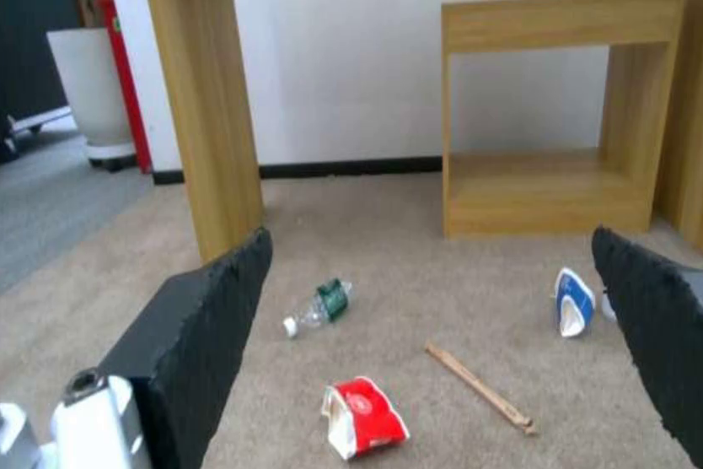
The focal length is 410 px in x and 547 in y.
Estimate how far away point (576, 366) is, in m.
0.773
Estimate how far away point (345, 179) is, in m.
1.644
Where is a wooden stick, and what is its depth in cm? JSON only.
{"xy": [523, 422], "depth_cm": 67.0}
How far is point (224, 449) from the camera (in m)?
0.678
